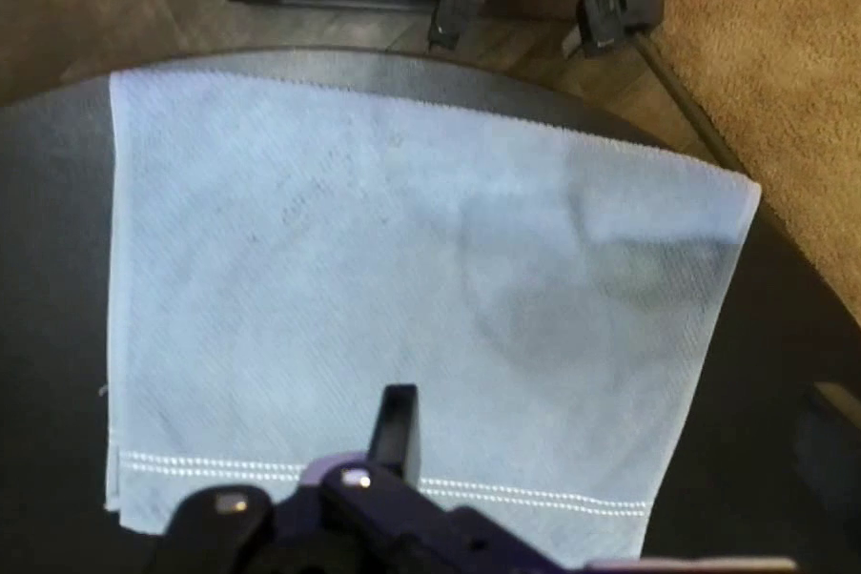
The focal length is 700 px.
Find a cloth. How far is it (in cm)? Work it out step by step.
Position in the image: (297, 277)
Opposite edges: (109, 281), (714, 327)
Size in pixels = sqrt((714 - 109)^2 + (327 - 281)^2) = 607 px
Physical size ≈ 43.2 cm
Distance = focal length * physical size / size in pixels = 700 * 43.2 / 607 = 49.8 cm
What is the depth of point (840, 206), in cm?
132.1
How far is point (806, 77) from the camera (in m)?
1.253
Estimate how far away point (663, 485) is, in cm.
55.9
